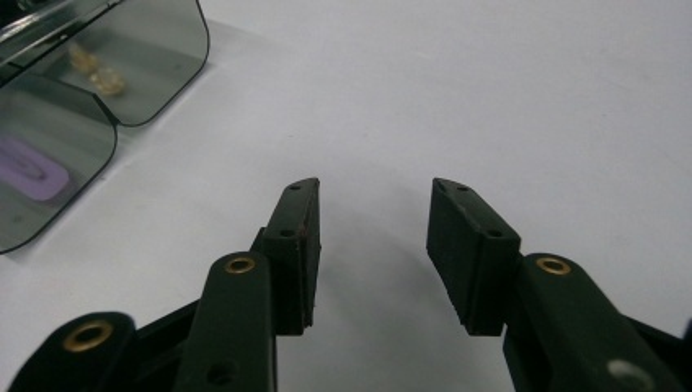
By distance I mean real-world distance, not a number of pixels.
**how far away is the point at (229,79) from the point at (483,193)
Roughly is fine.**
I'd say 12 centimeters.

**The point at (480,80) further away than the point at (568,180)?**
yep

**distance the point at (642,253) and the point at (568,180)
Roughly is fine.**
That's roughly 3 centimeters.

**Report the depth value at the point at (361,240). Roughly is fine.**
The camera is 12 centimeters from the point at (361,240).

